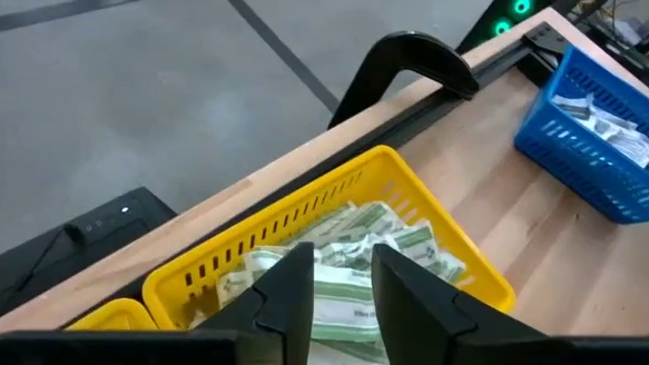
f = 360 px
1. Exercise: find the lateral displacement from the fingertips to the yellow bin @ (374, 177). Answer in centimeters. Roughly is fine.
Looks like 3 cm to the right.
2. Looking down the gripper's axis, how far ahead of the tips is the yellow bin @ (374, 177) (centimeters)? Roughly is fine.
Roughly 11 cm.
